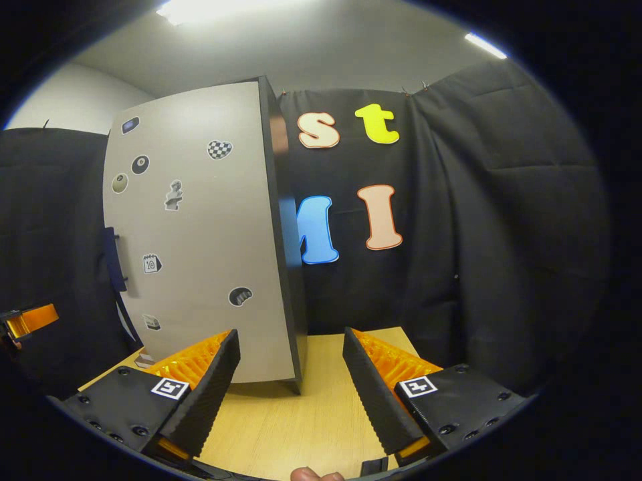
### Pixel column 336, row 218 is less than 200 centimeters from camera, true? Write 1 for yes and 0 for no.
1

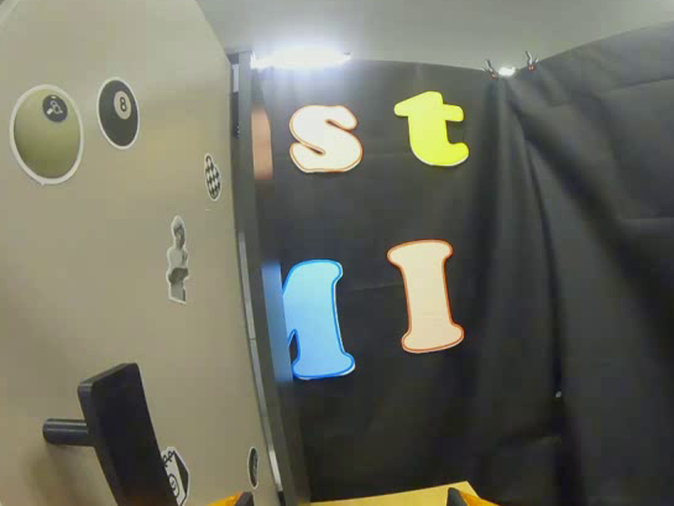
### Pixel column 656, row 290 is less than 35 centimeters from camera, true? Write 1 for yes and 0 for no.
0

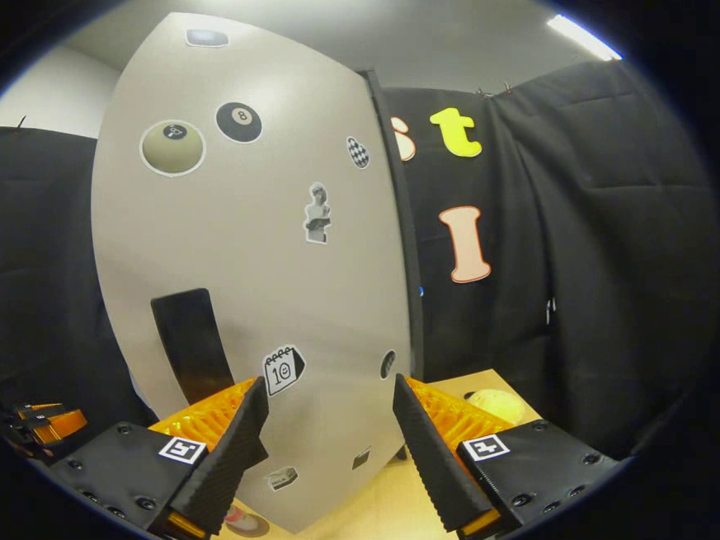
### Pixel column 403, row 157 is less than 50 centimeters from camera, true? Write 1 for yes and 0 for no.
0

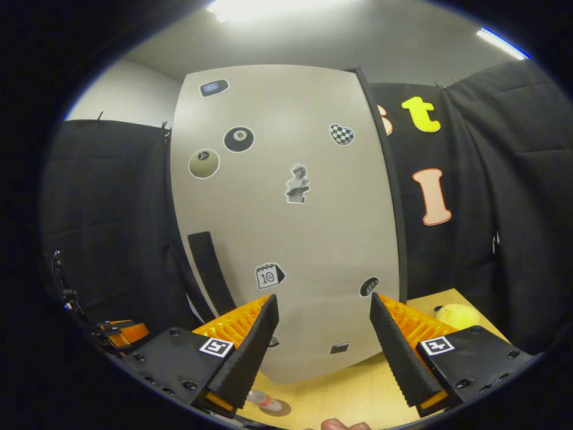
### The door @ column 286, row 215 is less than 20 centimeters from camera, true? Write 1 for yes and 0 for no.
0

